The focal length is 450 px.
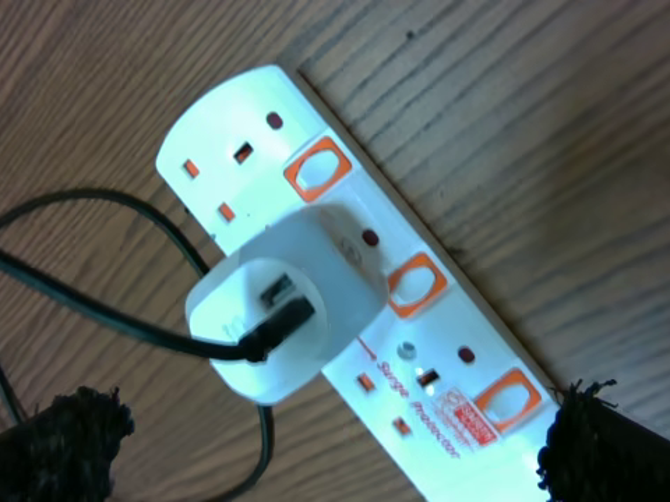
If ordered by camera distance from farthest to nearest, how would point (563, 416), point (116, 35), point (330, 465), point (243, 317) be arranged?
point (330, 465), point (116, 35), point (243, 317), point (563, 416)

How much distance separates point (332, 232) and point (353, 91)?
0.07 meters

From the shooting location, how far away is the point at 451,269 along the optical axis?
167mm

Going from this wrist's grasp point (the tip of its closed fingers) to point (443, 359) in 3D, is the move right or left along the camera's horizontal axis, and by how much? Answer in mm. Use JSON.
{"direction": "right", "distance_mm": 39}

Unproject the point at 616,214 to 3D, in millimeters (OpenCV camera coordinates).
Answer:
(99, -13, 157)

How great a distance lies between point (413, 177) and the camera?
0.580ft

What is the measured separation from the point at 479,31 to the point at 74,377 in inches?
10.92

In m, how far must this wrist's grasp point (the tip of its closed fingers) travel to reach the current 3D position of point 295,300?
0.05

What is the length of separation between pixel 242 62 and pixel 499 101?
0.340 ft

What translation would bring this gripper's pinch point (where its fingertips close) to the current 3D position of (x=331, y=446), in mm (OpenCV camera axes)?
(-2, 61, 126)

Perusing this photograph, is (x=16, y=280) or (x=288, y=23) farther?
(x=16, y=280)

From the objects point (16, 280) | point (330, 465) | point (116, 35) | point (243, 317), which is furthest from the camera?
point (16, 280)

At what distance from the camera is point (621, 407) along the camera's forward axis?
0.17 metres

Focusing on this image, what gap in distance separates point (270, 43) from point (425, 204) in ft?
0.29

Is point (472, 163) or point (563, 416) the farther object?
point (472, 163)

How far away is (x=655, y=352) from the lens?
0.17 metres

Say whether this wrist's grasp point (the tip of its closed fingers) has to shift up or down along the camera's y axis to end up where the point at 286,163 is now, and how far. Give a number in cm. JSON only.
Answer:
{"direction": "up", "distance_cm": 6.6}

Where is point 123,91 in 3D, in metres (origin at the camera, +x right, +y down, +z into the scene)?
(-0.097, -0.074, 0.209)

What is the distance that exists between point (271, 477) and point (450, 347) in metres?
0.14

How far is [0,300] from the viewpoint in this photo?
271 millimetres

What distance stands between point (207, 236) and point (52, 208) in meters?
0.10

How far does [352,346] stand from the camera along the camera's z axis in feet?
0.57

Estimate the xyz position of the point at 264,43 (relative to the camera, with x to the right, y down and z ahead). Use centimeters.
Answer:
(-2.8, -8.4, 18.2)

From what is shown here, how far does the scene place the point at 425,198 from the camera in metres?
0.18

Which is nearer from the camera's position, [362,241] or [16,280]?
[362,241]

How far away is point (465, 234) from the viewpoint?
176 mm

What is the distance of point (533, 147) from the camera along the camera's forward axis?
0.16 meters
